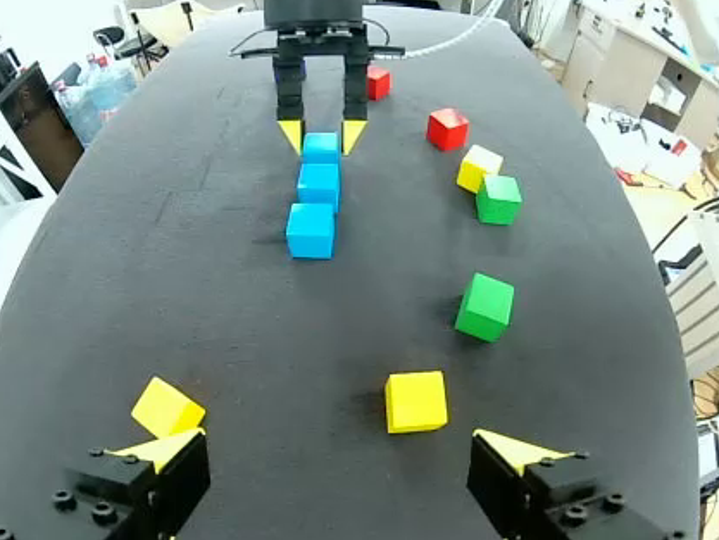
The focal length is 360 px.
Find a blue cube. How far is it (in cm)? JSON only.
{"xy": [311, 225], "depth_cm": 25.2}
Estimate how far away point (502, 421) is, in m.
0.210
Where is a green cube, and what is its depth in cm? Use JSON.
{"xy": [487, 302], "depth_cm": 21.9}
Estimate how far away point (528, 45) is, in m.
1.805
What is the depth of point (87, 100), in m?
1.365
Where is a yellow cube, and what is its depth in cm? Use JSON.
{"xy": [414, 394], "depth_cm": 19.4}
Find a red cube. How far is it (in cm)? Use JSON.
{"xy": [449, 126], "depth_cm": 30.6}
